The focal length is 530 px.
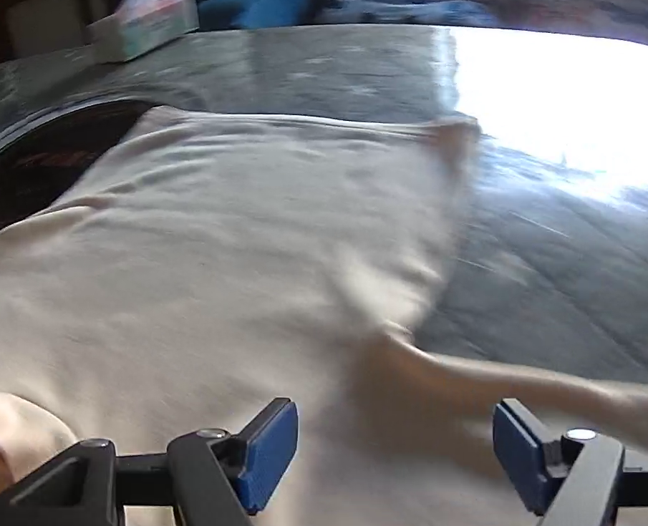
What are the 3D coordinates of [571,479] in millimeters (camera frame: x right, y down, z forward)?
(39, 35, 73)

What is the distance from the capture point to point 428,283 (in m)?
0.25

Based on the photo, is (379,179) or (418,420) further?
(379,179)

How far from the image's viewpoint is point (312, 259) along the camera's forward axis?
270 mm

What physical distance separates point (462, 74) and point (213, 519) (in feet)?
1.54

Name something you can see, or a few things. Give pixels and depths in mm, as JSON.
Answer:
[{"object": "round black hotplate", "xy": [43, 158], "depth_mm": 449}, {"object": "cream T-shirt", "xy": [223, 273], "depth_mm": 273}, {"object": "grey quilted table", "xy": [644, 273], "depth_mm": 241}]

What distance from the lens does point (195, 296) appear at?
0.26 m

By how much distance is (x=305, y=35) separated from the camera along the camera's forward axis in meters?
0.61

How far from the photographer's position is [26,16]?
242.5 cm

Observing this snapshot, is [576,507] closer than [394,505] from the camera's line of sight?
Yes

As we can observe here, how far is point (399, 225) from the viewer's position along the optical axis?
282 millimetres

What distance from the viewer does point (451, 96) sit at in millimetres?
425

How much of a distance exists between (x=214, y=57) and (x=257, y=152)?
27.9 cm

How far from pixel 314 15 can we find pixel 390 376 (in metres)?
1.78

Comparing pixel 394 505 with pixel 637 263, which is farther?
pixel 637 263

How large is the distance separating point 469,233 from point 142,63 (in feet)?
1.69

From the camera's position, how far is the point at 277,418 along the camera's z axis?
11.4 centimetres

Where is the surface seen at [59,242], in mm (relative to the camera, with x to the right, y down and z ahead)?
(-172, -14, 313)
